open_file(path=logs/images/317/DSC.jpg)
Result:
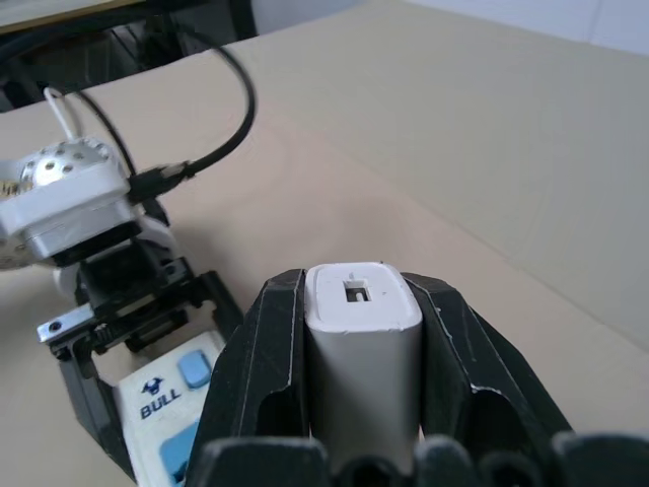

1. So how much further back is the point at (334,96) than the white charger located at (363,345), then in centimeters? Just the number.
42.0
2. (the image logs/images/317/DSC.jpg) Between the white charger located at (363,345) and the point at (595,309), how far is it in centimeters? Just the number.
24.7
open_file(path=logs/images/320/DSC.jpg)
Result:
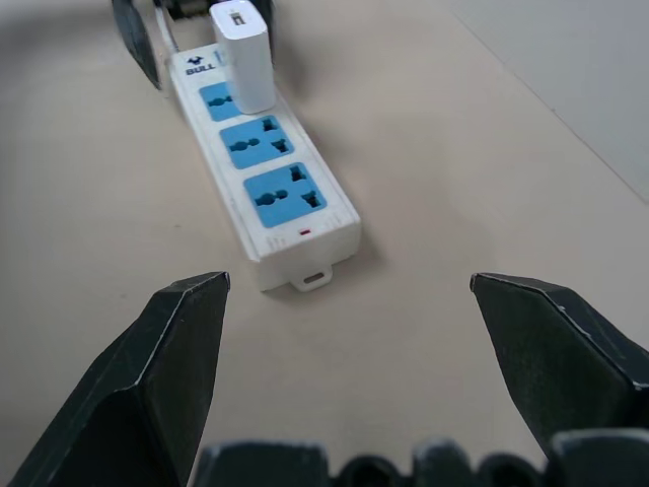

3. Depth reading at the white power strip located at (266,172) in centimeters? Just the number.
21.3
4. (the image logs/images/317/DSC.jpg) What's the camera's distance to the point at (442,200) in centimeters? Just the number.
33.7
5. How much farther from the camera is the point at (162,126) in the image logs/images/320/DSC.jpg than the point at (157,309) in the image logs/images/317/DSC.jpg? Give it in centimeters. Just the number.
5.2
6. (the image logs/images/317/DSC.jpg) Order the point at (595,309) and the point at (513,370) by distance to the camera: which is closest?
point at (513,370)
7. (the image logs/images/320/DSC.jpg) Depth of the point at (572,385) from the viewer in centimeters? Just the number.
6.7
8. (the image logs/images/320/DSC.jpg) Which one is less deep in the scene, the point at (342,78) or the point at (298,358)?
point at (298,358)
